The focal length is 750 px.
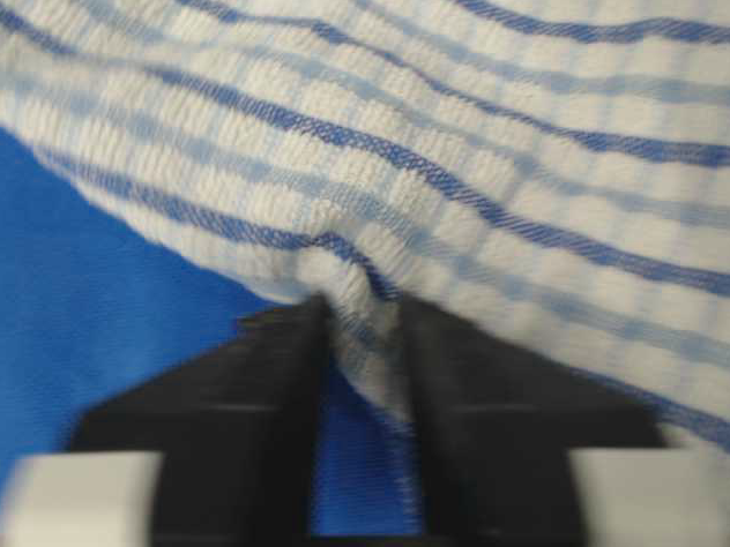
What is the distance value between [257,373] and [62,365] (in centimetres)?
7.1

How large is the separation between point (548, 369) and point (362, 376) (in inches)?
2.12

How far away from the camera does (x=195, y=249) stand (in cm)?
15.5

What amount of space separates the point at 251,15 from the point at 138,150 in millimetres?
41

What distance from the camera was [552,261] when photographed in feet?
0.524

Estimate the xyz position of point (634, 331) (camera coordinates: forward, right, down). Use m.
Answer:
(0.156, 0.056, 0.012)

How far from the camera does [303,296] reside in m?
0.155

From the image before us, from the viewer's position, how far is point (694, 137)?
0.546ft

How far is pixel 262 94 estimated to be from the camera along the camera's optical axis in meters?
0.158

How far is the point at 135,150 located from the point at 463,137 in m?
0.070

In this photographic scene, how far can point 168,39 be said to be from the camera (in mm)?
166

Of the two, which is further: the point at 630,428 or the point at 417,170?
the point at 417,170

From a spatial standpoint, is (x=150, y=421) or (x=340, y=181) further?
(x=340, y=181)

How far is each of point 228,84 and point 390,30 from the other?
40 mm

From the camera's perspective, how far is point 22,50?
16.2 cm

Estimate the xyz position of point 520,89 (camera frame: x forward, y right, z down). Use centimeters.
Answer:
(17.2, 3.5, -4.2)

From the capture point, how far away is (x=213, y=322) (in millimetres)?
164

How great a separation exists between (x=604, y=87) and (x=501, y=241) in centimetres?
4.5

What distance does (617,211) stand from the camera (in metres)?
0.163

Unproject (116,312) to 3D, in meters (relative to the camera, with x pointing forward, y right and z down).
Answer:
(0.163, -0.054, 0.008)

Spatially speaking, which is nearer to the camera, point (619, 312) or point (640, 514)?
point (640, 514)
